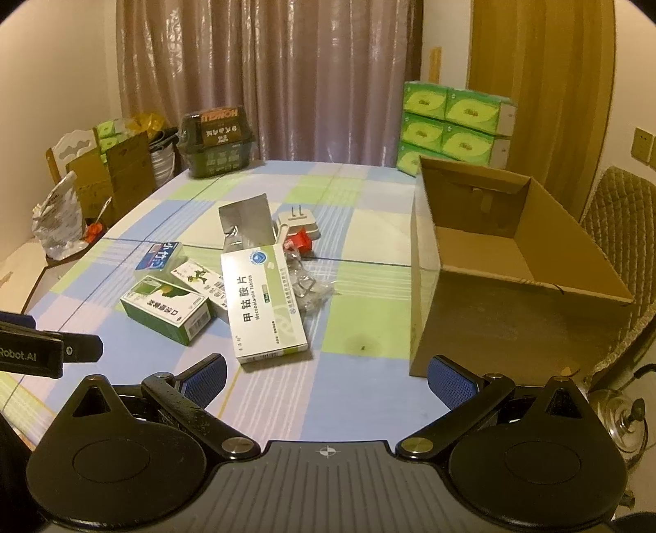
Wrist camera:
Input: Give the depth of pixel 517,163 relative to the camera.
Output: Pixel 517,163 sits about 698 millimetres away.
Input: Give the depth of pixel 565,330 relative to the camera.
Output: Pixel 565,330 sits about 208 millimetres away.
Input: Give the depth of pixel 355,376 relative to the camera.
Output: Pixel 355,376 sits about 287 millimetres away.
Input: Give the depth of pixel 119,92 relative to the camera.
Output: Pixel 119,92 sits about 1352 millimetres away.
